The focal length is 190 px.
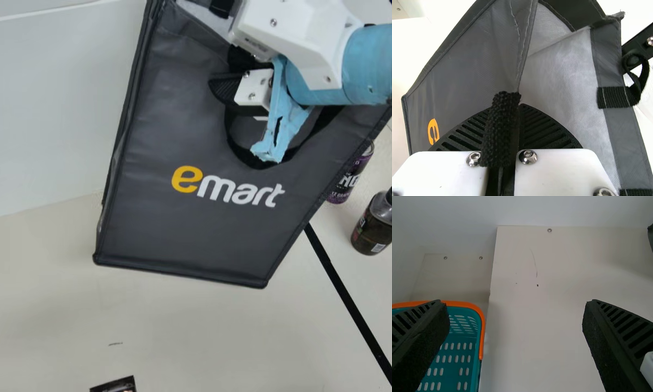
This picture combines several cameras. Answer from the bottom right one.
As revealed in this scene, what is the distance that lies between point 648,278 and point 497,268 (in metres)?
0.42

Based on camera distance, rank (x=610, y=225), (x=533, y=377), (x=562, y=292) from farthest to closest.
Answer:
(x=610, y=225) → (x=562, y=292) → (x=533, y=377)

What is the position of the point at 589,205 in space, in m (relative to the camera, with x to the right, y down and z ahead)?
(0.194, -0.257, 0.526)

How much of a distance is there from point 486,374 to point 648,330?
0.39m

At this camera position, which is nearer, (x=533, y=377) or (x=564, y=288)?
(x=533, y=377)

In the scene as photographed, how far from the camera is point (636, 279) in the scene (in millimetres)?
504

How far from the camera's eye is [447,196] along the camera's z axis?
0.53m

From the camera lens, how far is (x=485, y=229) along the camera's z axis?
0.63 metres

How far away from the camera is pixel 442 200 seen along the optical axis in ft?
1.76

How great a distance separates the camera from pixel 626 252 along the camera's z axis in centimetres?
54.6

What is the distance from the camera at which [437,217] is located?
0.60 meters

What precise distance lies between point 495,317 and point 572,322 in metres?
0.19

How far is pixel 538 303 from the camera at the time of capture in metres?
0.48

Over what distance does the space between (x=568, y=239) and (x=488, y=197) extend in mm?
267

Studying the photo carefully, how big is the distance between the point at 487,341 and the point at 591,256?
37.9 centimetres

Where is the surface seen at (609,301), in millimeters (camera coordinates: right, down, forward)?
(227, 18, 478)

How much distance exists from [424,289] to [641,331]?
2.414 feet

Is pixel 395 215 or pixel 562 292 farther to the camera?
pixel 395 215

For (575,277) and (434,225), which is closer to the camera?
(575,277)

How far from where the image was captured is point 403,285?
25.79 inches

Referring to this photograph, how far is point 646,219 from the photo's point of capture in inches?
22.07

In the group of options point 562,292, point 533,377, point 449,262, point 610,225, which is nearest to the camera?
point 533,377

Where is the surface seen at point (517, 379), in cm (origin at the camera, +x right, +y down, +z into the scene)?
(-1.1, 18.3, 40.4)
